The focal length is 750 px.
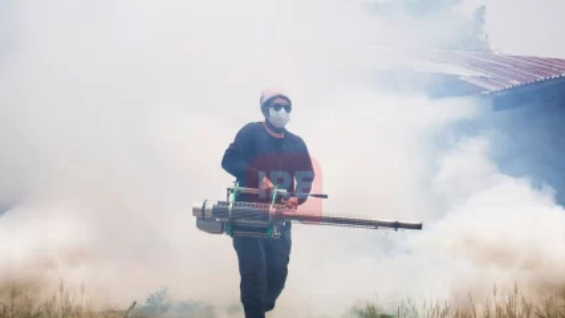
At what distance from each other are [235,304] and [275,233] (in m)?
2.99

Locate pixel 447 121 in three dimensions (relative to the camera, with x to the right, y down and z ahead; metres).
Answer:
(3.50, -0.80, 15.88)

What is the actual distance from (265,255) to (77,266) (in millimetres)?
4296

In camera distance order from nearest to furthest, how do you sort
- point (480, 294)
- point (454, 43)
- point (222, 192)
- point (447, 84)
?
point (480, 294), point (222, 192), point (447, 84), point (454, 43)

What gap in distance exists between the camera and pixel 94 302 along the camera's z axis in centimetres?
1023

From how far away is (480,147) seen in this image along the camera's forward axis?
1505cm

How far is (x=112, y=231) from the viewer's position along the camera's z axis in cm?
1395

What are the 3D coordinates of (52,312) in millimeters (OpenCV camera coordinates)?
(-2720, 1815, 8950)

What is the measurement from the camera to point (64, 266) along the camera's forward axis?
10.7m

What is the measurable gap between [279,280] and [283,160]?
125 centimetres

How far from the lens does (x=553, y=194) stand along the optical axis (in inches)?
481

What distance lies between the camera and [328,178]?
44.7 ft

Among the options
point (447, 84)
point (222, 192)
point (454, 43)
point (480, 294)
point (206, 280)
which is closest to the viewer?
point (480, 294)

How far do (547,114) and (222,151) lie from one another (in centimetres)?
588

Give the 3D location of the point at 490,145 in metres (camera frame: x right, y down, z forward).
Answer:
(4.11, -0.28, 14.81)

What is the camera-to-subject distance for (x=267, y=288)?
25.3ft

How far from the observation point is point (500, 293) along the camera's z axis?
6.82 m

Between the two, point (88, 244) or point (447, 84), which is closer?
point (88, 244)

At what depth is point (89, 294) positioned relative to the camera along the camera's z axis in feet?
34.2

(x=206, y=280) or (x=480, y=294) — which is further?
(x=206, y=280)

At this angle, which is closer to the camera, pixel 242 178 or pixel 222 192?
pixel 242 178

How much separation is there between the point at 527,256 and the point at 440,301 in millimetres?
996

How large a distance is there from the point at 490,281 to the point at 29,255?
6170 mm
